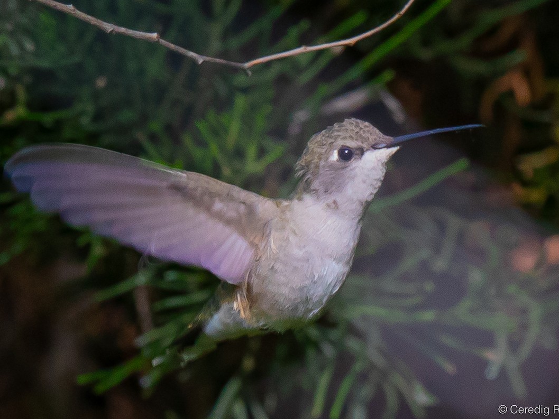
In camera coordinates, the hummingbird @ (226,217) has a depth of 0.15 metres.
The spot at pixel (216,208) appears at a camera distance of 0.14 metres.
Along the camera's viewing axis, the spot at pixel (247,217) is 0.15 metres out.
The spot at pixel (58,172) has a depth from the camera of 0.13 metres.
